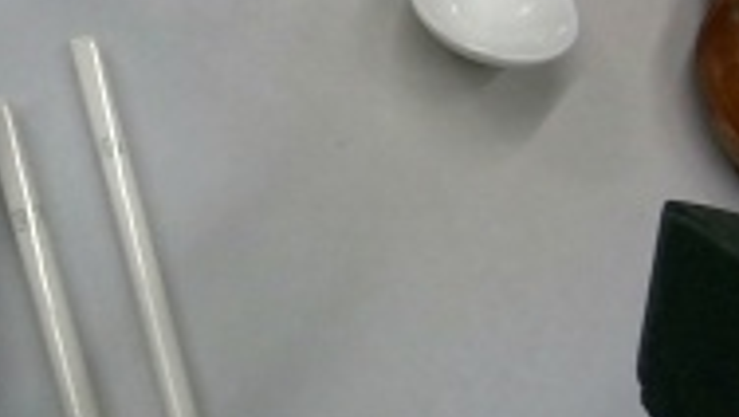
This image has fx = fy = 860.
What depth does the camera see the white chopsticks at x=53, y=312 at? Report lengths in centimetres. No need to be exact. 18 cm
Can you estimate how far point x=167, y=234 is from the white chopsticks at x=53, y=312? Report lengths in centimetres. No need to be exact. 3 cm
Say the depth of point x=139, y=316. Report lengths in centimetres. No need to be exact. 19 cm
